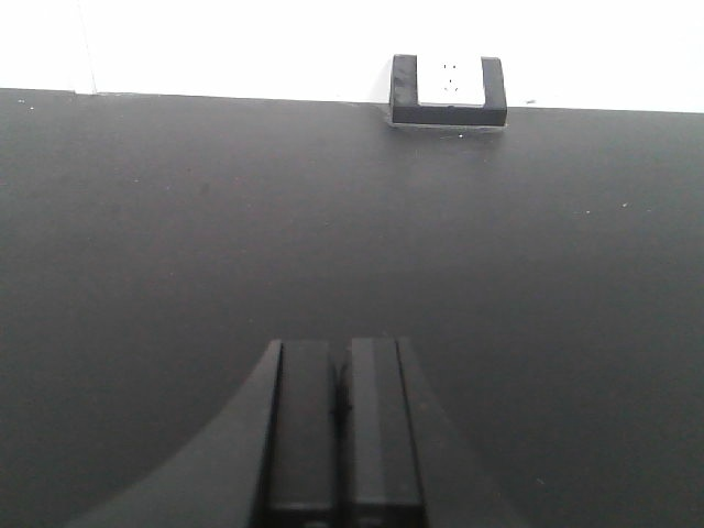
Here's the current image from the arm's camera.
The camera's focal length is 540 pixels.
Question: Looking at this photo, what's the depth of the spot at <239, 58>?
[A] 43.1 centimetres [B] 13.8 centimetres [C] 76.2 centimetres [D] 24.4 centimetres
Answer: [C] 76.2 centimetres

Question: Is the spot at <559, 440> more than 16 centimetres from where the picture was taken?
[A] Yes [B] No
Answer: [A] Yes

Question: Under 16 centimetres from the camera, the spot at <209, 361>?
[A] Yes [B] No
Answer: [B] No

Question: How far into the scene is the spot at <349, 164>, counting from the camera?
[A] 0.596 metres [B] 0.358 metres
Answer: [A] 0.596 metres

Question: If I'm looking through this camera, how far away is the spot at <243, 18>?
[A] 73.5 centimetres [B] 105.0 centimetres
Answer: [A] 73.5 centimetres

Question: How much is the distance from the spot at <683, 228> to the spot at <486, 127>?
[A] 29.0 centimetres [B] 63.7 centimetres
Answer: [A] 29.0 centimetres

